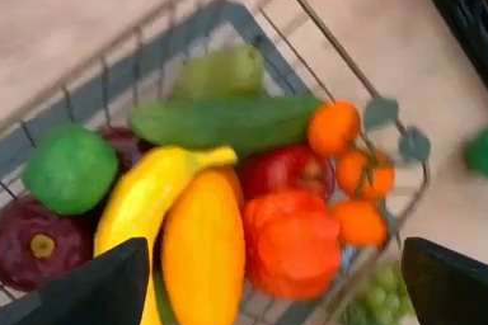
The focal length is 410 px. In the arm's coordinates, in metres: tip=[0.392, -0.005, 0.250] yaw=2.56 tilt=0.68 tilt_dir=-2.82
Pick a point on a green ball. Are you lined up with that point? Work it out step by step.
Green ball: pixel (69, 168)
Spot straight below the gripper: (112, 257)
Offset right in the image ≈ -0.044 m
Offset up in the image ≈ 0.047 m
Image right, in the arm's axes = (cos(yaw), sin(yaw)) = (cos(2.56), sin(2.56)) = (-0.836, 0.549)
Image up, in the arm's axes = (-sin(yaw), cos(yaw)) = (-0.549, -0.836)
Move = offset right · image right + offset up · image up = -0.044 · (-0.836, 0.549) + 0.047 · (-0.549, -0.836) = (0.011, -0.063) m
Target = tip + move = (0.392, -0.005) + (0.011, -0.063) = (0.403, -0.068) m
Length of the move = √(0.011² + (-0.063)²) = 0.064 m
Lined up (within 0.02 m)? 0.064 ≥ 0.02, so no
